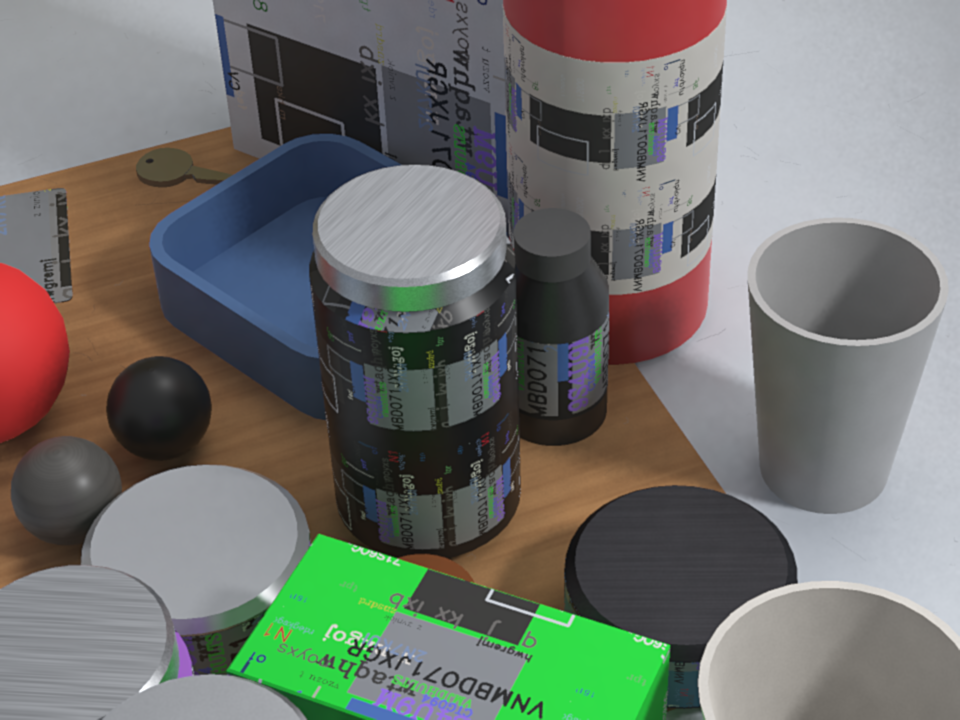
> At what distance from the camera does the ball at x=63, y=488 appear?
[A] 1095 mm
[B] 739 mm
B
> I need to know: is the bottle at x=560, y=329 nearer the camera than the surface at x=387, y=689 is?
[A] Yes
[B] No
B
> Estimate depth: the can at x=674, y=570.
[A] 409 mm
[B] 1205 mm
[C] 702 mm
[D] 2067 mm
C
> The key at x=173, y=169 is less than 400 mm from camera, true?
[A] Yes
[B] No
B
> Give the range difference of the surface at x=579, y=343 relative to the surface at x=256, y=634.
[A] 129 mm
[B] 225 mm
A
